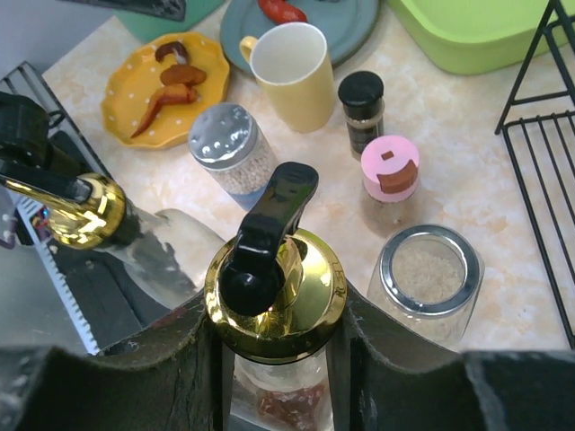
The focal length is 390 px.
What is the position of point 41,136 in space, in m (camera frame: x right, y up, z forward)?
(-0.279, 0.089, 0.441)

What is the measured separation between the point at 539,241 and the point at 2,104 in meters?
0.56

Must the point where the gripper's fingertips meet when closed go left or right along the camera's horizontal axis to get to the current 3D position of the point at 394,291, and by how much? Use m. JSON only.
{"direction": "right", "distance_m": 0.079}

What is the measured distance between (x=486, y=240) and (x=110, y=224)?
337 mm

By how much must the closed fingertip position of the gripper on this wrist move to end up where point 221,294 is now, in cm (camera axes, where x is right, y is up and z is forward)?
(-1.4, 0.3, -5.6)

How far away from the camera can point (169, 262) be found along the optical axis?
221mm

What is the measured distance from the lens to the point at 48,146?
47.1 centimetres

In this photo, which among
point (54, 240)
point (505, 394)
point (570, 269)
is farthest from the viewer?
point (54, 240)

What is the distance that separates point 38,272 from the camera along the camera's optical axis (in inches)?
19.56

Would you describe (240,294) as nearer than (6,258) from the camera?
Yes

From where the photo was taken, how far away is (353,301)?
0.10 metres

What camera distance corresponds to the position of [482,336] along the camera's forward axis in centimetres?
34.3

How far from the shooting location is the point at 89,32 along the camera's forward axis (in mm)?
702

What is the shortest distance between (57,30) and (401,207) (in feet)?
2.20

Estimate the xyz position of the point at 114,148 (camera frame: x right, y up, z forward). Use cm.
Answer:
(-24.3, 9.4, 54.8)

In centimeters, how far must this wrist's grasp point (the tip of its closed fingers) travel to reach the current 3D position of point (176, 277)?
9.8

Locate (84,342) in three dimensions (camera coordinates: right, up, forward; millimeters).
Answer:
(-230, -144, 440)

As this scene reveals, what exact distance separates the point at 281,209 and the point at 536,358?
65 mm

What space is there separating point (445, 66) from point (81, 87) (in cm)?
53.9

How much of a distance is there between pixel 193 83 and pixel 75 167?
0.632 feet

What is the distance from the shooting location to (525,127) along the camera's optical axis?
39.7cm

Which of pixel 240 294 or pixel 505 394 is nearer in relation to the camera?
pixel 505 394

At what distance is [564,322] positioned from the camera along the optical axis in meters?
0.32

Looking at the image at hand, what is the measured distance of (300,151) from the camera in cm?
46.6

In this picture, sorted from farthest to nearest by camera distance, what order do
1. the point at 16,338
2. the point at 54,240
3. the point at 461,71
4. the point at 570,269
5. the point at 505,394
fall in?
the point at 54,240
the point at 16,338
the point at 461,71
the point at 570,269
the point at 505,394

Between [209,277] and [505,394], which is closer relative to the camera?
[505,394]

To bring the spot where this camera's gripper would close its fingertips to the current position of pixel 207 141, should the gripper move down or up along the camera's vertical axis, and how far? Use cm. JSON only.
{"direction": "up", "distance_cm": 8.1}
